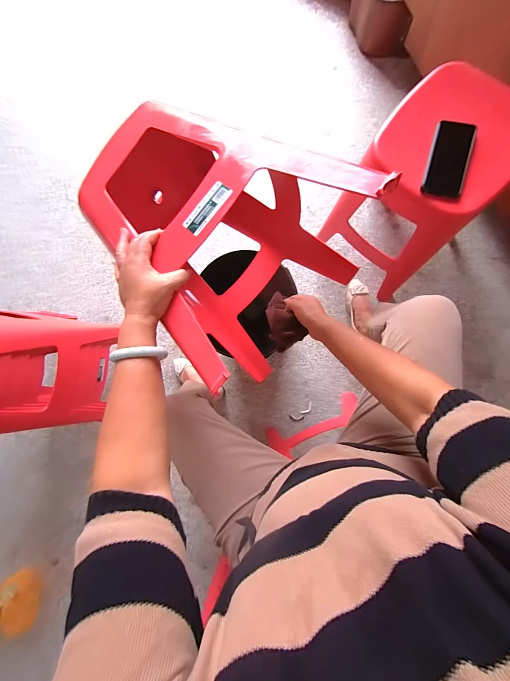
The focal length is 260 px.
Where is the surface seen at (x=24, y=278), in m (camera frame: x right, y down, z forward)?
(-1.054, -0.281, 1.191)

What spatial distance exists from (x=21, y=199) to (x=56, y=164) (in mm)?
241

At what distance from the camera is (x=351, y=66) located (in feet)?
3.464

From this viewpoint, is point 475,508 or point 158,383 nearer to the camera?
point 475,508

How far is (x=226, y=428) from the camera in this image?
0.573 m

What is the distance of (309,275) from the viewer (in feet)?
3.425

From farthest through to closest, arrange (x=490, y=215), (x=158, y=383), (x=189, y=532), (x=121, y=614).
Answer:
(x=189, y=532) → (x=490, y=215) → (x=158, y=383) → (x=121, y=614)

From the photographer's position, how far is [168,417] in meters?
0.554

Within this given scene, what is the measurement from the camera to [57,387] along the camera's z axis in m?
0.772

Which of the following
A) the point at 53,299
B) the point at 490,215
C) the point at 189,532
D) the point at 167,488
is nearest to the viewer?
the point at 167,488

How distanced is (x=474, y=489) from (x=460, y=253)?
1.044 m

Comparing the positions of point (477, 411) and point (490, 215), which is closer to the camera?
point (477, 411)

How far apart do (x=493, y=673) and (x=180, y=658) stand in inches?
7.82

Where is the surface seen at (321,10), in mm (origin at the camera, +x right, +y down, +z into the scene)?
(267, -1330, 1063)

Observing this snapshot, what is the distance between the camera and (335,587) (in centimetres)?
20.8

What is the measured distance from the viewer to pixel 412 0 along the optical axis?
33.80 inches

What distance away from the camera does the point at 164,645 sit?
193 mm

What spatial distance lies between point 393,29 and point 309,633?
5.239 ft

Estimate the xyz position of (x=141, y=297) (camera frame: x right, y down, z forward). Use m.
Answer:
(-0.156, -0.060, 0.361)

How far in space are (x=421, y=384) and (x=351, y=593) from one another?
0.245 metres

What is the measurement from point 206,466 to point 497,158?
86.9 cm

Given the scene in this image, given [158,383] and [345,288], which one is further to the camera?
[345,288]
